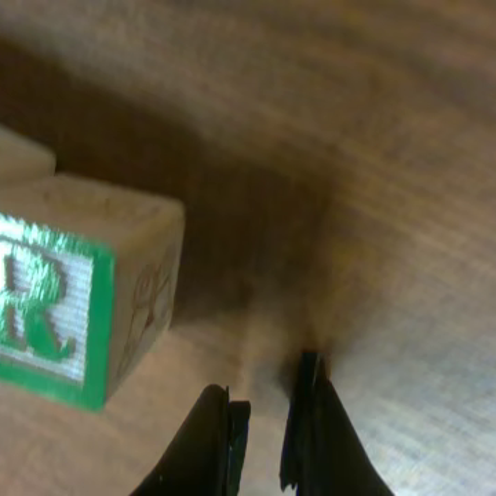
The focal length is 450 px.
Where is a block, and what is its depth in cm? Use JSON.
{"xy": [61, 245], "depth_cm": 6.7}
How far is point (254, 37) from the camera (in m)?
0.078
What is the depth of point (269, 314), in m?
0.094
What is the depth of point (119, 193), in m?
0.088
